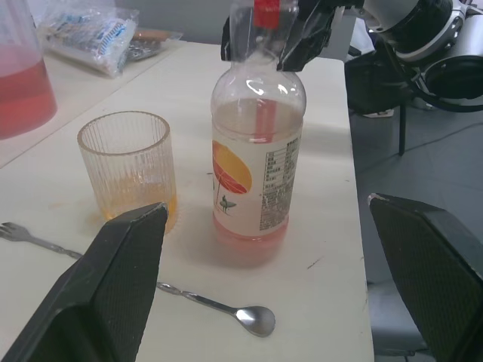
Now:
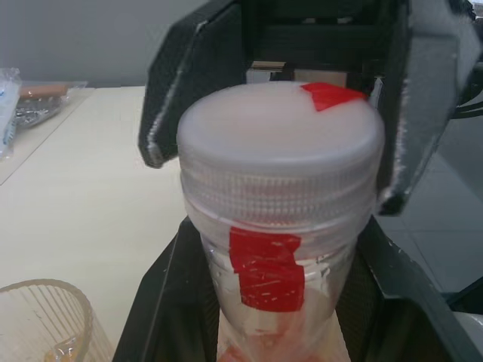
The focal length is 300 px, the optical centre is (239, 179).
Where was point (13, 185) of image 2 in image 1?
[120, 94]
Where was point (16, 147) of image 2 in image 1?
[124, 72]
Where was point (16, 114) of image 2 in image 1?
[129, 47]
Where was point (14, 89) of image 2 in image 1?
[133, 26]
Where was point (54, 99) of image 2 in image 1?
[156, 43]
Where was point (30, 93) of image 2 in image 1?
[140, 35]
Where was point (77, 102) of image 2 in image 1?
[172, 49]
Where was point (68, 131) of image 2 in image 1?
[162, 68]
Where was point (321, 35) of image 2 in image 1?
out of view
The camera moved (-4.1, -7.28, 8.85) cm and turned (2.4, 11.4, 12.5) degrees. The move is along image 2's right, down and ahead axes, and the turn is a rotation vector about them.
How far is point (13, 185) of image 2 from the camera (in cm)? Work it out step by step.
Match in image 1: (120, 94)
Lens distortion: small
Corrected for the turn = (120, 94) rotated by (-2.4, -11.4, -12.5) degrees = (29, 136)
Disparity in y = 136 − 185 = -49 px
Pixels from centre = 136 − 179 = -43 px
Depth = (focal length × move down − pixels from centre × move ahead) ÷ disparity = (300 × (-7.28) − (-43) × 8.85) ÷ (-49) = (-2184 − (-380.55)) ÷ (-49) = -1803.45 ÷ (-49) = 36.8 cm
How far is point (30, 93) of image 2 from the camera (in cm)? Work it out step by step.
Match in image 1: (140, 35)
Lens distortion: small
Corrected for the turn = (140, 35) rotated by (-2.4, -11.4, -12.5) degrees = (40, 70)
Disparity in y = 70 − 93 = -23 px
Pixels from centre = 70 − 179 = -109 px
Depth = (focal length × move down − pixels from centre × move ahead) ÷ disparity = (300 × (-7.28) − (-109) × 8.85) ÷ (-23) = (-2184 − (-964.65)) ÷ (-23) = -1219.35 ÷ (-23) = 53.0 cm
